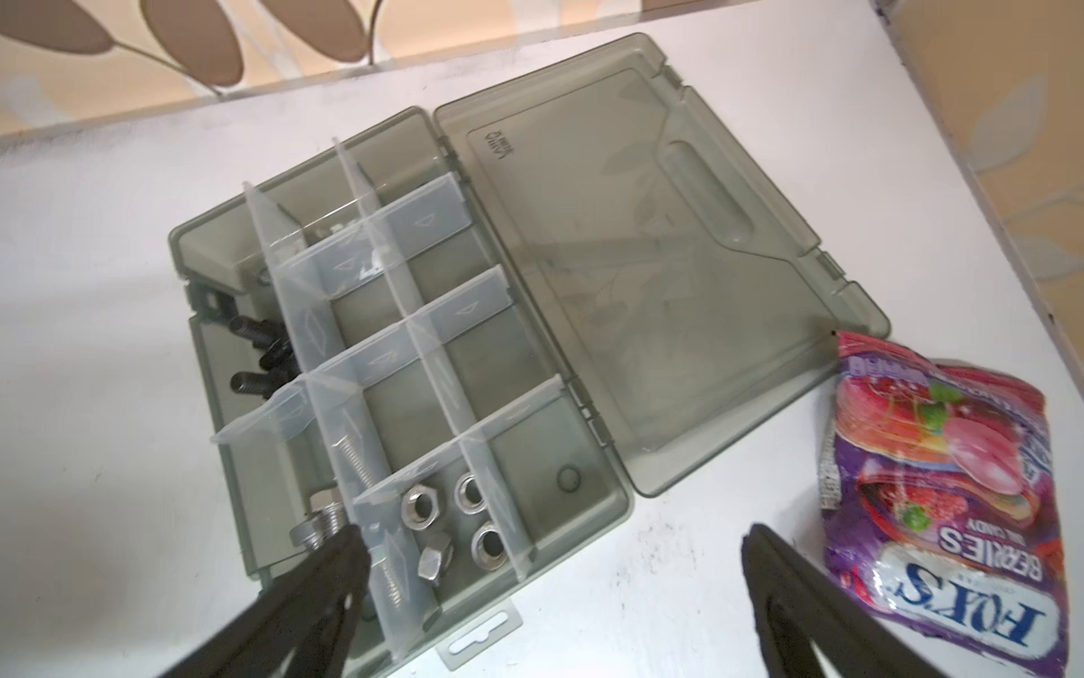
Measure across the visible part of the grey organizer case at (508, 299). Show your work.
True size ≈ 40.4 cm
Opposite edges: (230, 490), (737, 143)
Size in pixels = sqrt((737 - 230)^2 + (490 - 143)^2) = 614 px
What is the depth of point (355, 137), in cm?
27.7
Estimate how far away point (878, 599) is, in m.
0.192
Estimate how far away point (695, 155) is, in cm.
30.7
